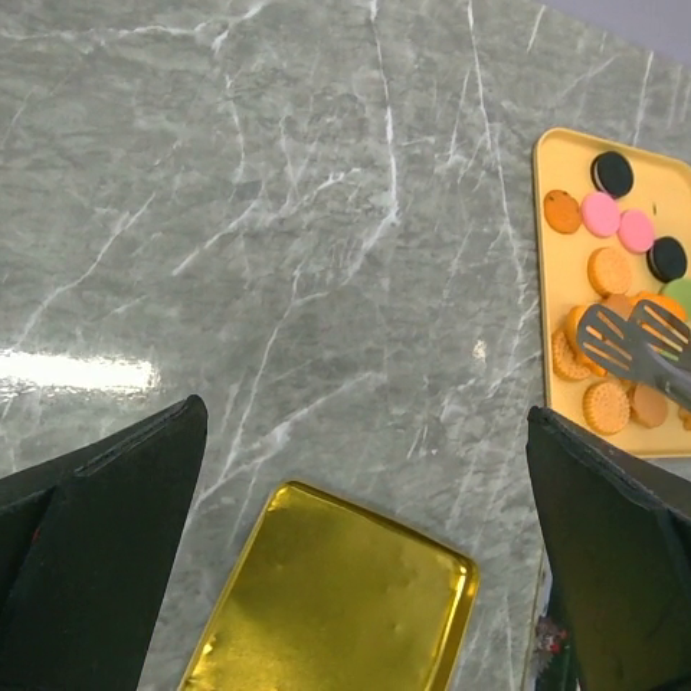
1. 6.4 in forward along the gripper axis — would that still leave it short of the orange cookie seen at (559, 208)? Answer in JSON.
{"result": true}
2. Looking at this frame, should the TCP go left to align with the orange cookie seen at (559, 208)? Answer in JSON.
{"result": false}
